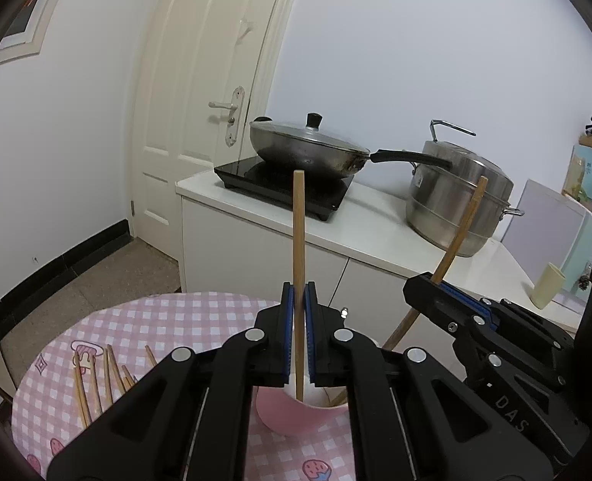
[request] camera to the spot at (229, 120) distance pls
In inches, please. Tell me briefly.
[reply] Around 33.4 inches.
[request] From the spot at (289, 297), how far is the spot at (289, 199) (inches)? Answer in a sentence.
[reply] That's roughly 14.5 inches.
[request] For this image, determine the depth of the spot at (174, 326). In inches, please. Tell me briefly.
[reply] About 10.3 inches from the camera.
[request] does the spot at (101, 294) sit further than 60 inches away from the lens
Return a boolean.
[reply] false
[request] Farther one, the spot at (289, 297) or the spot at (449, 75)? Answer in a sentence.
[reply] My answer is the spot at (449, 75).
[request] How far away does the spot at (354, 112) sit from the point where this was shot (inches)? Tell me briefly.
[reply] Roughly 28.4 inches from the viewpoint.
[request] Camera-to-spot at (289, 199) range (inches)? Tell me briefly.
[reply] Looks like 18.1 inches.
